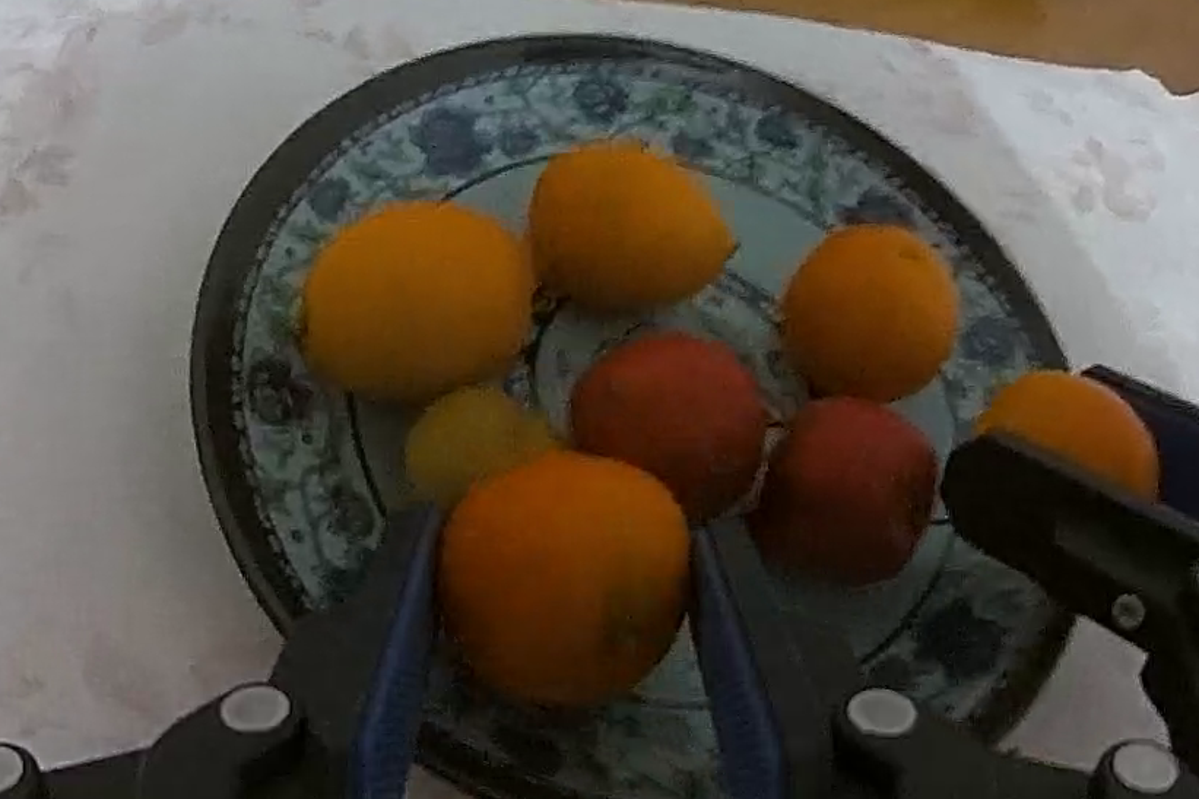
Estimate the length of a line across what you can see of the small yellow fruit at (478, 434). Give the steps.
Real span: about 2.1 cm
Edge pixels: (405, 475), (529, 407)
Span in the image = sqrt((529 - 405)^2 + (475 - 407)^2) = 141 px
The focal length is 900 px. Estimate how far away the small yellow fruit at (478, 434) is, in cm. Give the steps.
Distance from the camera = focal length * real span / span in the image = 900 * 2.1 / 141 = 13.4 cm
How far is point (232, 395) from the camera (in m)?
0.136
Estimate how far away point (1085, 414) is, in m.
0.123
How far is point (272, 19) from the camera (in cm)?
22.3
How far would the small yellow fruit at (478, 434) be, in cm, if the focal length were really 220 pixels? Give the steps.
Distance from the camera = focal length * real span / span in the image = 220 * 2.1 / 141 = 3.3 cm
